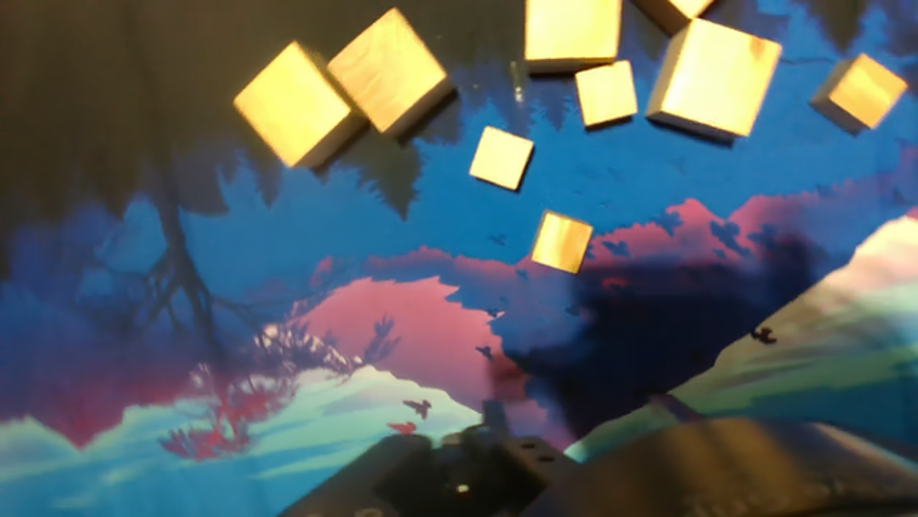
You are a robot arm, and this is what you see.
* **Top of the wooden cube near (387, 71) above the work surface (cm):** 5.0
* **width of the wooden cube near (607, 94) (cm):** 3.1
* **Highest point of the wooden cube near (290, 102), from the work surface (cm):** 4.9
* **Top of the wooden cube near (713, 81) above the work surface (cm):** 4.8
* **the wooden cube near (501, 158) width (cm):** 3.1
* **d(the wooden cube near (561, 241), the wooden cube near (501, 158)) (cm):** 6.1
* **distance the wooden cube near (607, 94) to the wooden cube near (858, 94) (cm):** 13.6
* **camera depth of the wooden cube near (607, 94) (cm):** 37.2
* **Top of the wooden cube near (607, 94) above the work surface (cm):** 2.9
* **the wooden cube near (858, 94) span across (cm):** 3.7
